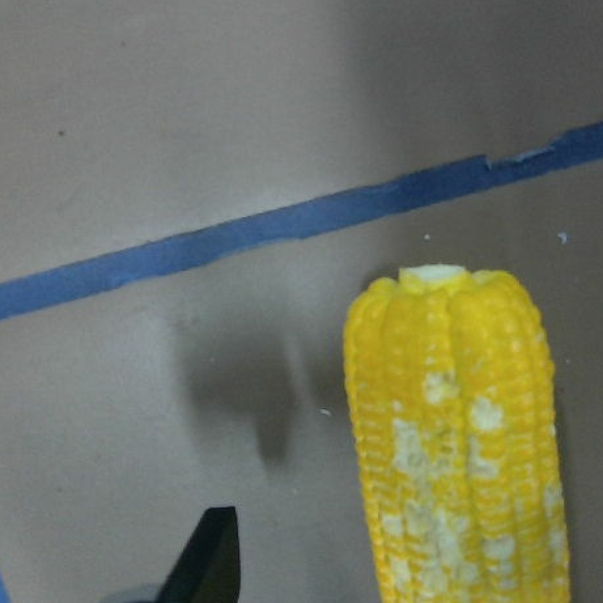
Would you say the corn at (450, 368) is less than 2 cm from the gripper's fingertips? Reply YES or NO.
NO

